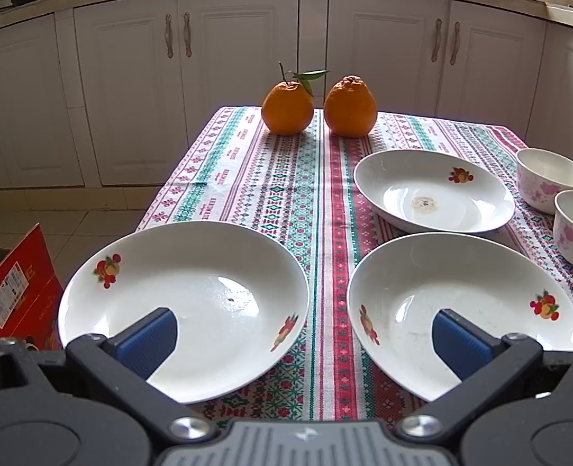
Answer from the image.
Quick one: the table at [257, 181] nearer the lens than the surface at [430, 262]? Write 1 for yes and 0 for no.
0
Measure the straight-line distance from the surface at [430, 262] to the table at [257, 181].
23.2 cm.
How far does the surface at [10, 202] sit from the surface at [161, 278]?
155.9 cm.
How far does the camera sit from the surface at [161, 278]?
31.9 cm.
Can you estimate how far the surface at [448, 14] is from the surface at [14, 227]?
178.3 cm.
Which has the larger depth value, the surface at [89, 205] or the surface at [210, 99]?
The surface at [89, 205].
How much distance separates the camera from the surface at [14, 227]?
135.0 cm.
